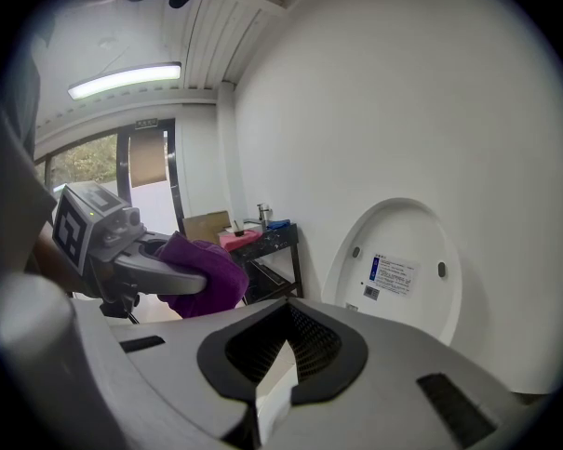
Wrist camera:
1. Find any cloth. Give the pixel, then the depth in feet.
column 207, row 281, 0.5 feet
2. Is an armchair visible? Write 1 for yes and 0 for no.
0
3. Report the depth value at the lid. Tell me briefly.
Looks like 1.1 feet.
